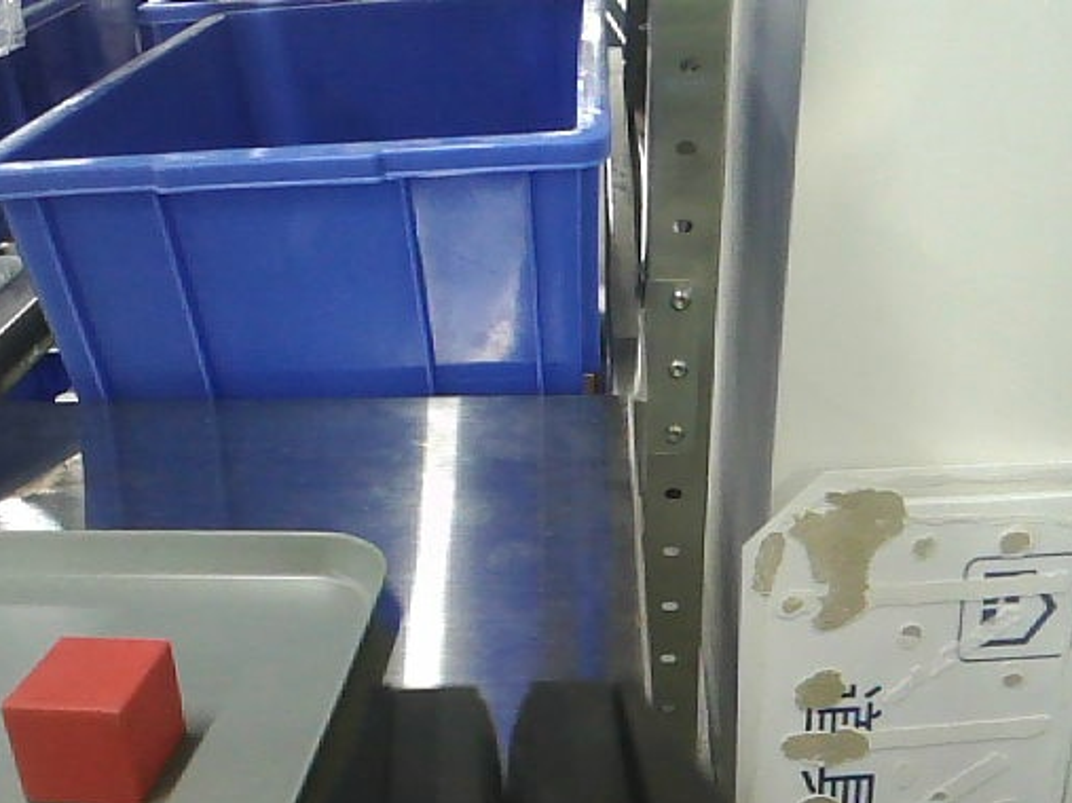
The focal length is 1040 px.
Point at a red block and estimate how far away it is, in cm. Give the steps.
Location: (91, 721)
Edges: (5, 722), (185, 722)
Span in pixels = 185 - 5 = 180 px
Physical span ≈ 5.4 cm
Depth = focal length · physical span / span in pixels = 1040 · 5.4 / 180 = 31.2 cm
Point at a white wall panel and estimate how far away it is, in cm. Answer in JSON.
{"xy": [927, 700], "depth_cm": 90.8}
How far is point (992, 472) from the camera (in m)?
0.839
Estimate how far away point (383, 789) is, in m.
0.092
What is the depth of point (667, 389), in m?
0.747
